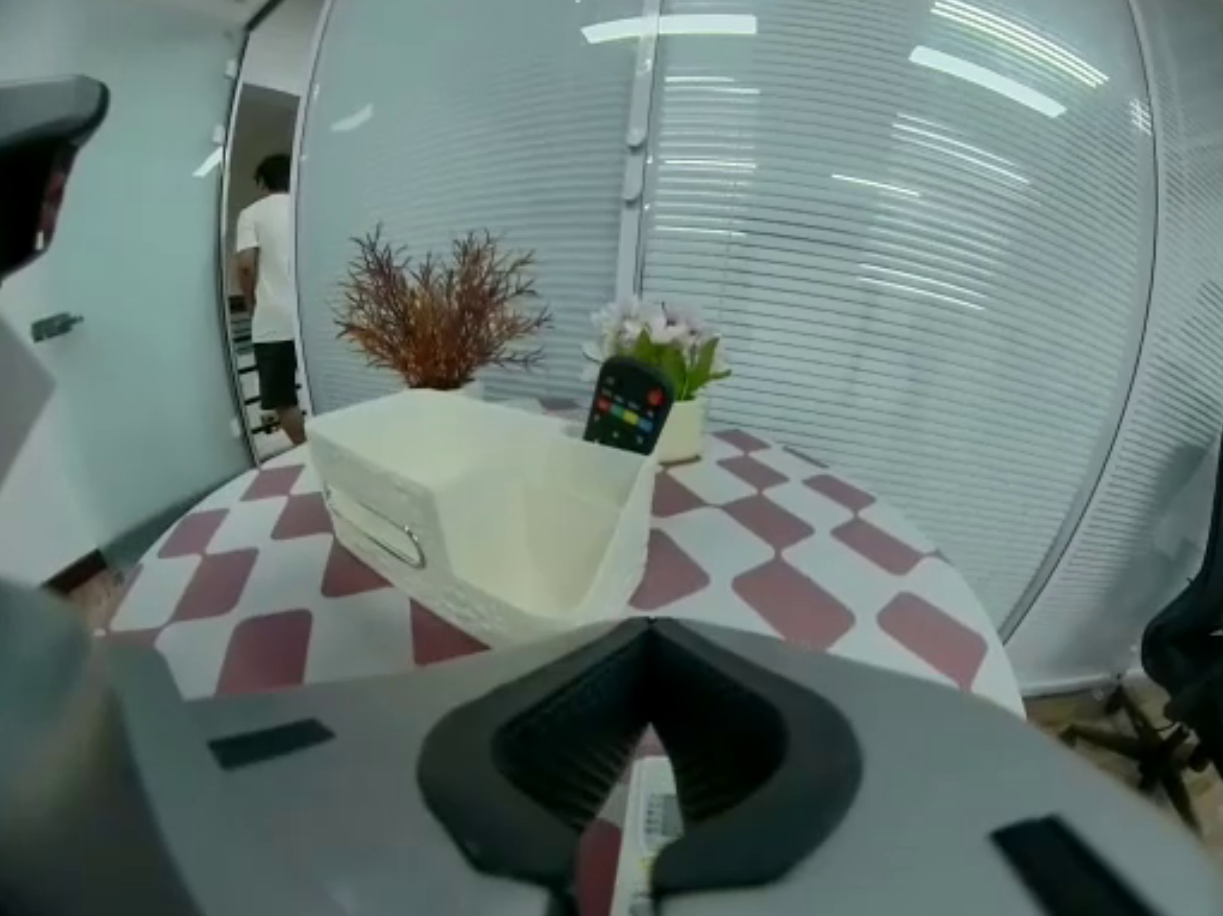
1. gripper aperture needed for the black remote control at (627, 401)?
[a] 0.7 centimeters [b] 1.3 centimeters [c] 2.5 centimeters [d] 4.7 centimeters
d
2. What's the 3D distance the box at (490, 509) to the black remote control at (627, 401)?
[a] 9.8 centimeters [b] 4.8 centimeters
a
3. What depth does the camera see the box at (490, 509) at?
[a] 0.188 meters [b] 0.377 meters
a
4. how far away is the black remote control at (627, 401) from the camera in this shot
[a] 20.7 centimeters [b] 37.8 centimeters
a
